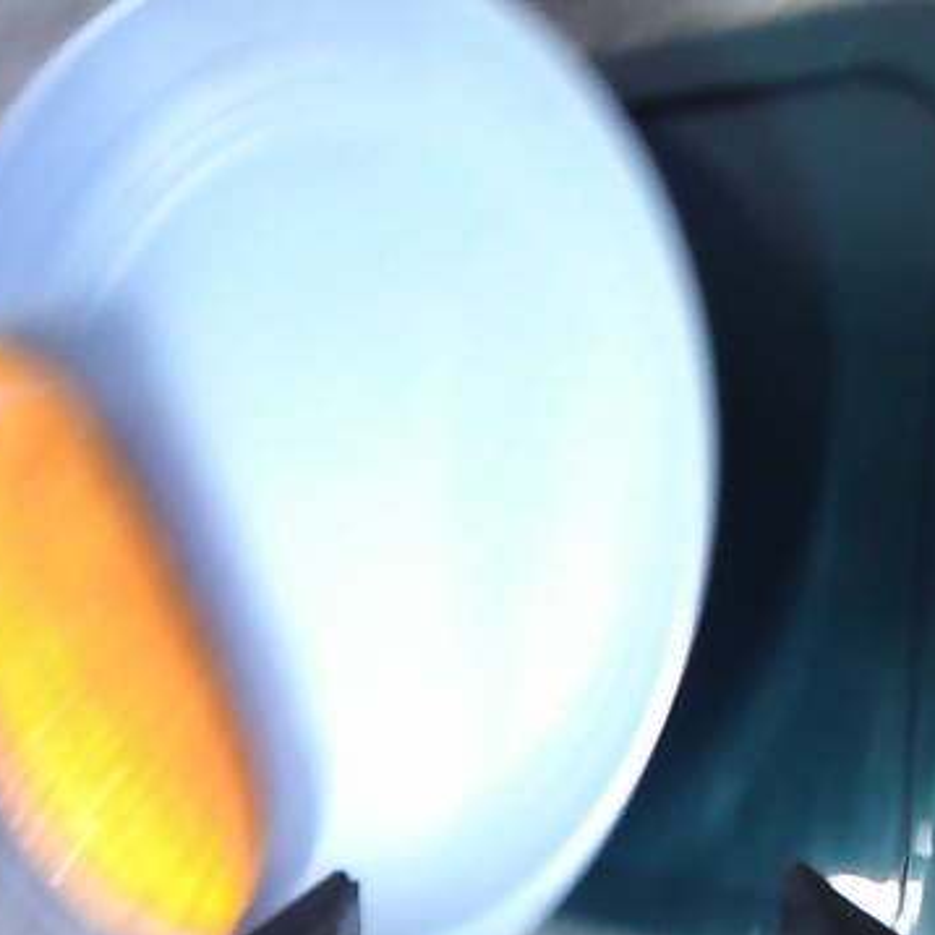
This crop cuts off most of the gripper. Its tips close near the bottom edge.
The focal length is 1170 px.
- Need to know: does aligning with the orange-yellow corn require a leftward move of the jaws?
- yes
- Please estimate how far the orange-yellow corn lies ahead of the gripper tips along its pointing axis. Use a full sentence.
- Looking down the gripper's axis, the fingertips are behind the orange-yellow corn by 4.8 inches.
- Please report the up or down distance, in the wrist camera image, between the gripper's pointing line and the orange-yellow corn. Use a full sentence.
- To line the gripper up with the orange-yellow corn in its own frame, it must move 0.2 inches up.
